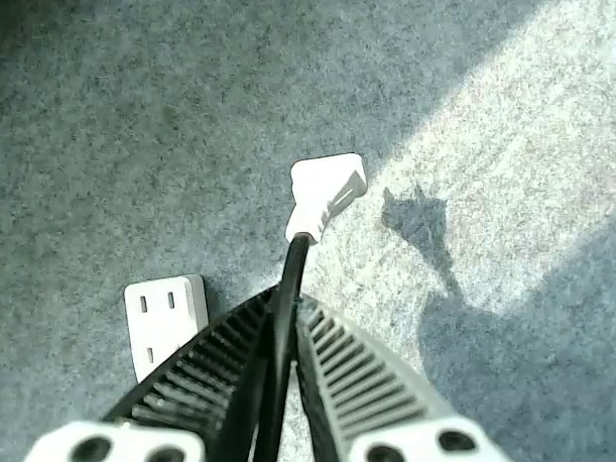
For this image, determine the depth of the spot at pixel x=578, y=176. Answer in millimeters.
202 mm
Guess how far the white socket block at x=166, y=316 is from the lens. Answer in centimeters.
19.1 cm
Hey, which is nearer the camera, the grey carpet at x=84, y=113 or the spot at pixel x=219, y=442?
The spot at pixel x=219, y=442
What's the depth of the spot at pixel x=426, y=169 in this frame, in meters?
0.208 m
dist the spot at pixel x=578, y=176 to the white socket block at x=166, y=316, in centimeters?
18.9 cm
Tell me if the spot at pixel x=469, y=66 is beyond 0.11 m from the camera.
Yes
